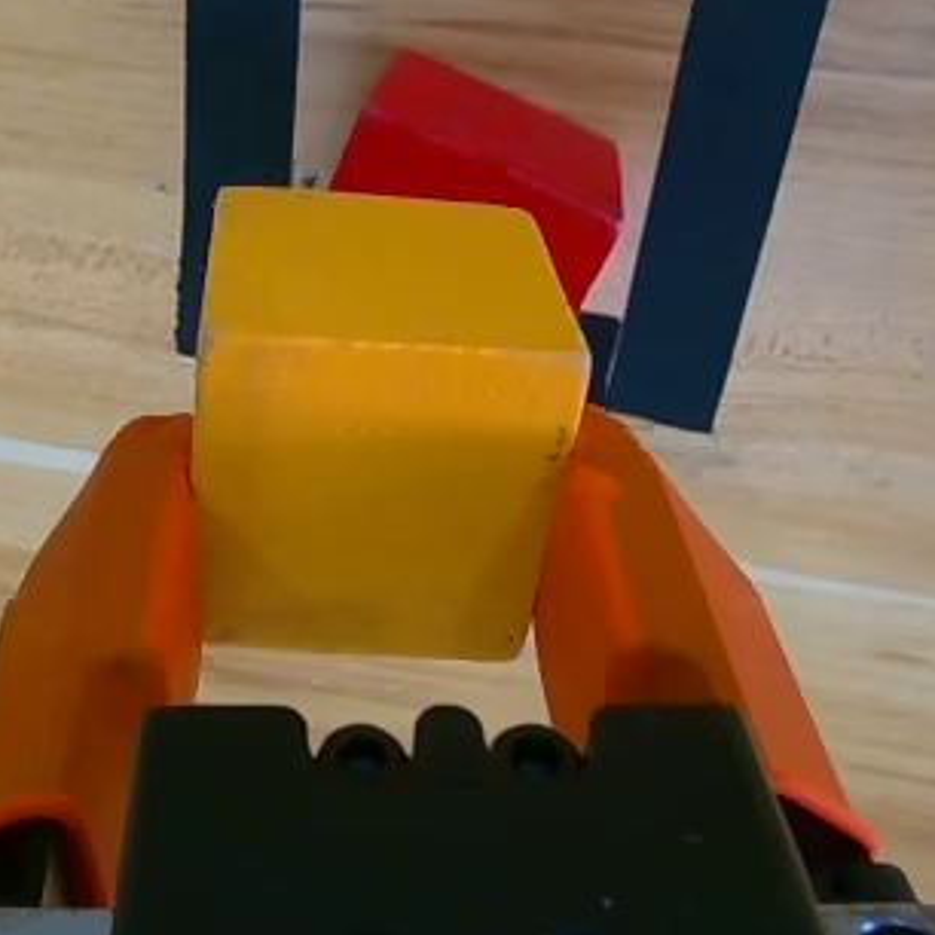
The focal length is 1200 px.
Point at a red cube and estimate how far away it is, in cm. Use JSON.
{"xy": [481, 163], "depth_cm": 16.4}
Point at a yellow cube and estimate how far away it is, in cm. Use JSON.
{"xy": [380, 426], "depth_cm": 12.1}
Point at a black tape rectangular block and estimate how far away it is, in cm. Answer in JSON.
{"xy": [245, 53], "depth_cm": 20.4}
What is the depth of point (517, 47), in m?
0.20
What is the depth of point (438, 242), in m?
0.13
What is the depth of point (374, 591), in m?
0.13
